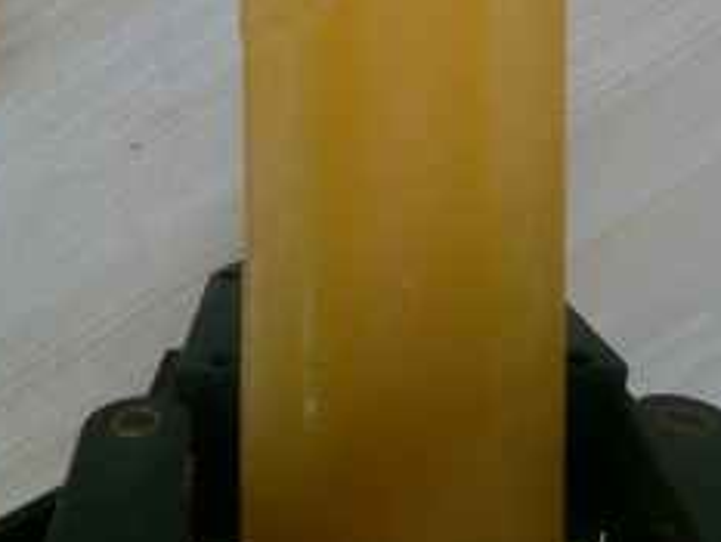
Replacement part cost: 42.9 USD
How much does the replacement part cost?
The replacement part costs 42.9 USD.

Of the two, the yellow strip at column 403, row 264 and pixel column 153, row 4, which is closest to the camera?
yellow strip at column 403, row 264

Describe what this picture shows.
A glossy, amber-yellow object with straight sides is positioned between the dark jaws of a gripper, above a pale wood-grain surface.

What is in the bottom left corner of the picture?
It is a dark jointed part of a gripper.

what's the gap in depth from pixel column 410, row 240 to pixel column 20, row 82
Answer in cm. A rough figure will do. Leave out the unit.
9

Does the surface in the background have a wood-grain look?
Yes, it does.

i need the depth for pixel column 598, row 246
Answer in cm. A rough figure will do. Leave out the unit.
17

